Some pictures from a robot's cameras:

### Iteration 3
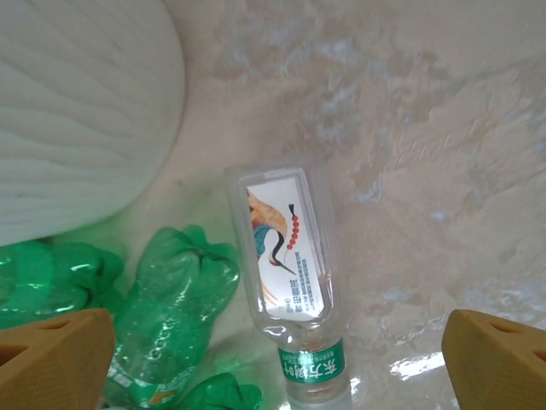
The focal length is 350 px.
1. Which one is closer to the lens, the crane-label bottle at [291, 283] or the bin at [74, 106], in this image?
the bin
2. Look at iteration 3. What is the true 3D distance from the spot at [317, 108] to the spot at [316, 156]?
1.3 inches

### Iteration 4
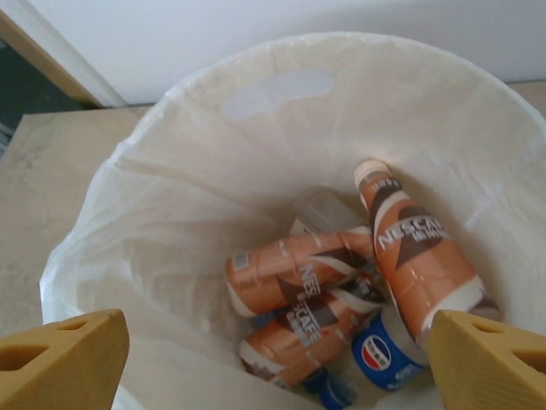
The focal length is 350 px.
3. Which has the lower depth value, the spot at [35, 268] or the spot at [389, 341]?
the spot at [389, 341]
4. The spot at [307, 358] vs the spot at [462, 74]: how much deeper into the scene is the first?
4.3 inches
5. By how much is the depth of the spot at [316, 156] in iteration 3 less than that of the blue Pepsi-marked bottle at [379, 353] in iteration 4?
1.7 inches
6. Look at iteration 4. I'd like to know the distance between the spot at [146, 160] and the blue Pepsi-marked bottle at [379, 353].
9.3 inches
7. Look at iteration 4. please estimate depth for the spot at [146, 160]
9.6 inches
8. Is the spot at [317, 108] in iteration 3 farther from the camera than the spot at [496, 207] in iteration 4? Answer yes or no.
yes
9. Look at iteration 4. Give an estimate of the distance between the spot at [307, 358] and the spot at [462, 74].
9.6 inches
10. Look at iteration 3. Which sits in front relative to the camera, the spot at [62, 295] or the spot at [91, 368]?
the spot at [91, 368]
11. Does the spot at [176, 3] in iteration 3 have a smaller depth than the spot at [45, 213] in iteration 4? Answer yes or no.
yes
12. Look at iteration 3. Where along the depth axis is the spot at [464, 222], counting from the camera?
9.0 inches
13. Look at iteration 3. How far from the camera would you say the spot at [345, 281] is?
9.5 inches
